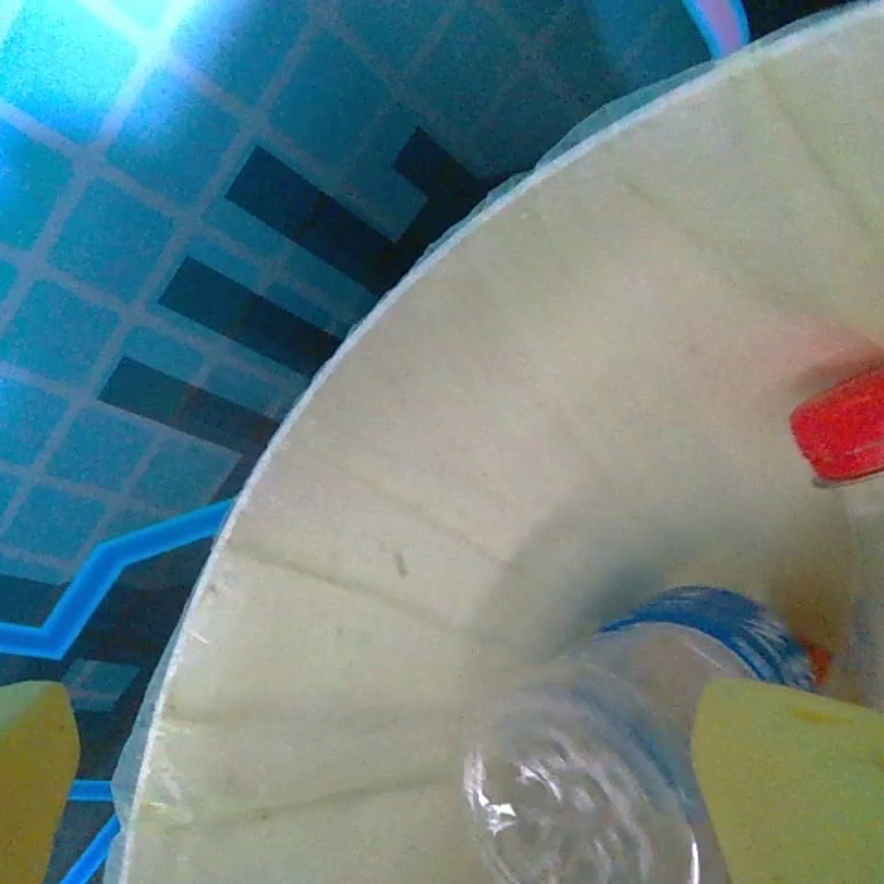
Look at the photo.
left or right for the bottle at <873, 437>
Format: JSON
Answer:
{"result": "right"}
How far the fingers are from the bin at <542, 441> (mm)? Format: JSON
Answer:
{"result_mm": 111}
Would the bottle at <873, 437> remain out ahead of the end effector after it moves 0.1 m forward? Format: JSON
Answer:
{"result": false}
